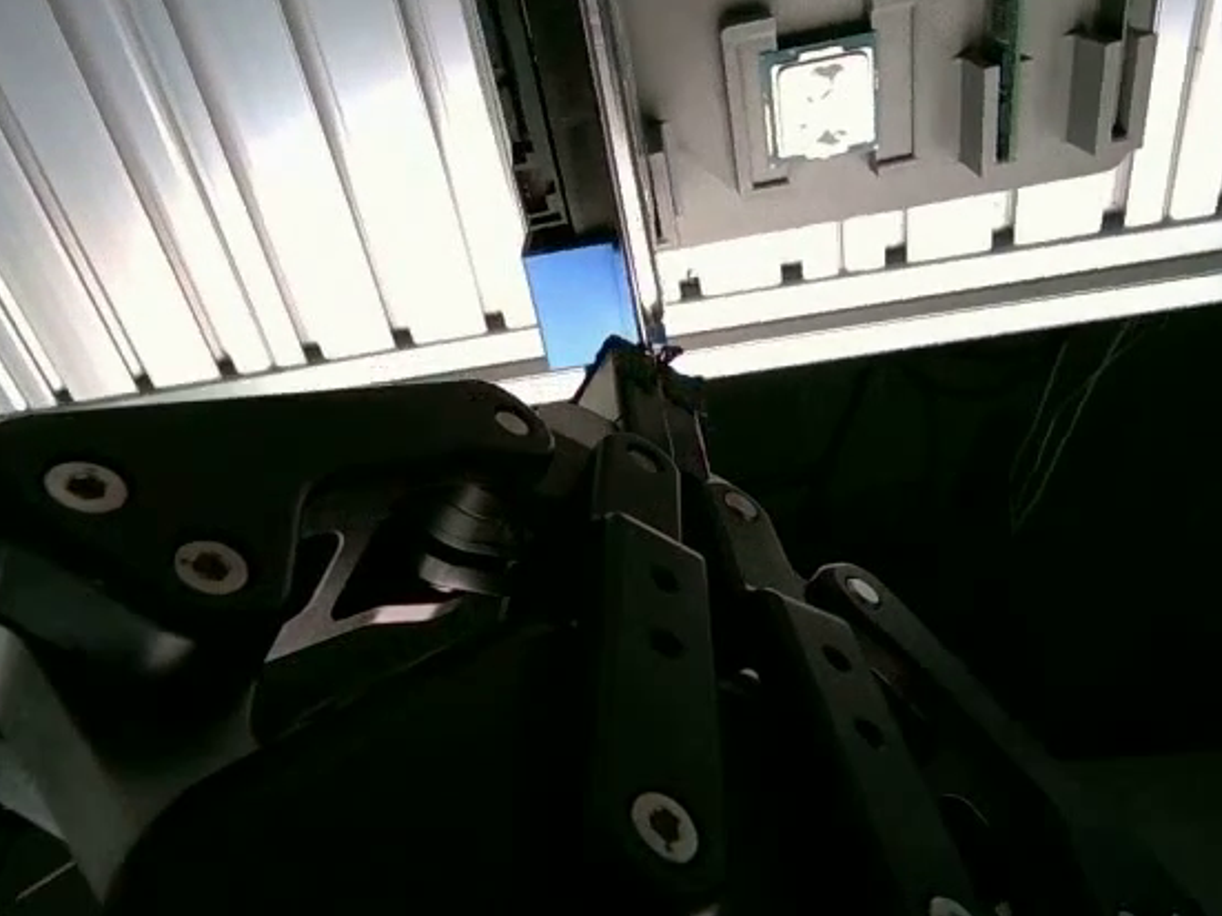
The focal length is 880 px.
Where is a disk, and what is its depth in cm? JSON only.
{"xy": [579, 302], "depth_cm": 18.0}
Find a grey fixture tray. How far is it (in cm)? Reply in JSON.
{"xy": [803, 198], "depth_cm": 31.2}
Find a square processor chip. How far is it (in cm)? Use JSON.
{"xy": [821, 98], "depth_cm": 28.4}
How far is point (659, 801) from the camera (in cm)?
6.7
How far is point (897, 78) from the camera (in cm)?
28.3
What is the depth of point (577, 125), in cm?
16.5
